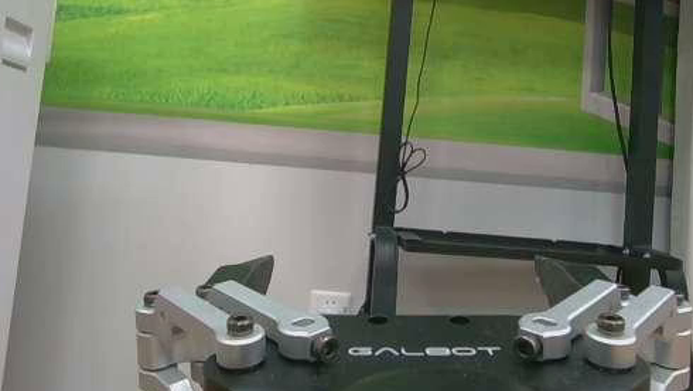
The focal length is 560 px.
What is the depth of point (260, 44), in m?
1.206
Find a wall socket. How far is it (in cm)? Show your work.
Pixel: (323, 302)
Edges: (310, 302), (351, 302)
Size in the image = 351 - 310 = 41 px
Real size ~ 8.7 cm
Depth = focal length * real size / size in the image = 560 * 8.7 / 41 = 118.8 cm
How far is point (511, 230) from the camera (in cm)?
120.4
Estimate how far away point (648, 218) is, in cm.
110.1
